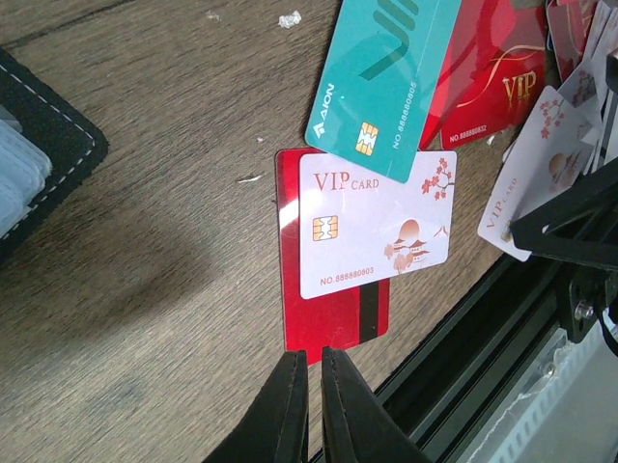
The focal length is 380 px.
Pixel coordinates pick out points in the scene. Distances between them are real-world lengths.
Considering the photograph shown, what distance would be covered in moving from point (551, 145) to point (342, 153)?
151 mm

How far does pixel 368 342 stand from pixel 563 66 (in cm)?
18.7

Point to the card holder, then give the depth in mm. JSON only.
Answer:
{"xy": [43, 145], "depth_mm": 88}

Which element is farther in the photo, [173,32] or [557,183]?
[557,183]

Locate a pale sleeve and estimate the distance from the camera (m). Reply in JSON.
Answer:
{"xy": [17, 183], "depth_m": 0.080}

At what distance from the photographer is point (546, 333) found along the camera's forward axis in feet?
0.888

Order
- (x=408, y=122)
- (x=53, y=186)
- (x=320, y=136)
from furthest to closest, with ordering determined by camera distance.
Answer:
(x=408, y=122) → (x=320, y=136) → (x=53, y=186)

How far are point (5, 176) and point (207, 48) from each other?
0.199 ft

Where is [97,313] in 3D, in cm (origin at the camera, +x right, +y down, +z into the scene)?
(-6.1, 2.2, 10.6)

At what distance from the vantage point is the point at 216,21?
0.351ft

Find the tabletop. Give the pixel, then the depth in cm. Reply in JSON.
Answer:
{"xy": [145, 289], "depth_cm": 11.2}

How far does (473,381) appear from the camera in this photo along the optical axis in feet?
0.751

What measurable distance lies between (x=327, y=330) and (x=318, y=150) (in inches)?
2.84

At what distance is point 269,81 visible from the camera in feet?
0.392

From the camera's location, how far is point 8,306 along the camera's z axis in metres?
0.094

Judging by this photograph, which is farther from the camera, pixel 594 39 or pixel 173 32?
pixel 594 39

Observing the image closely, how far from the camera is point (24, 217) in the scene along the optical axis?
0.289 ft

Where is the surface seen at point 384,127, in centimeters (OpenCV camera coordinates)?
(2.8, -4.2, 14.7)

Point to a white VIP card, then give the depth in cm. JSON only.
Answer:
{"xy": [377, 227], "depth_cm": 15.7}

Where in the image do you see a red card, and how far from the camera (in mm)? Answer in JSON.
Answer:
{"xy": [333, 323], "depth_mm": 156}

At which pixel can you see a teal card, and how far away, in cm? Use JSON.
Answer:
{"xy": [381, 72], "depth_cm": 14.1}

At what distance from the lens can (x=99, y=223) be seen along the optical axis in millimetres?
101

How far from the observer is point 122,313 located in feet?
0.359
